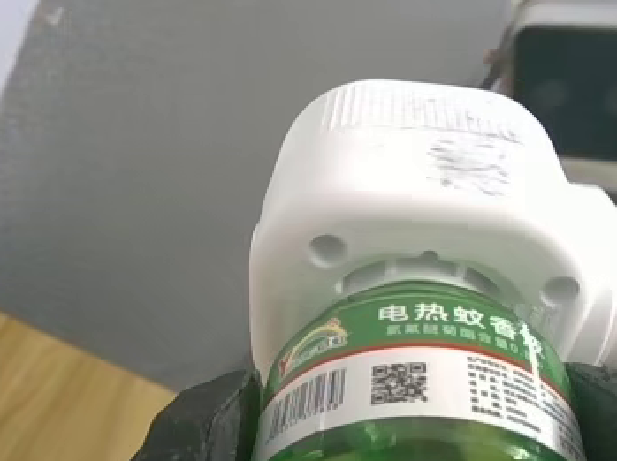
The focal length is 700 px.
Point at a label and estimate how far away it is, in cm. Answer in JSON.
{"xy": [416, 350], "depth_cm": 7.9}
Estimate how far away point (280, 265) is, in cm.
10.1
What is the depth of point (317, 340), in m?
0.087
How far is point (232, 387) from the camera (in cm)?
8.8
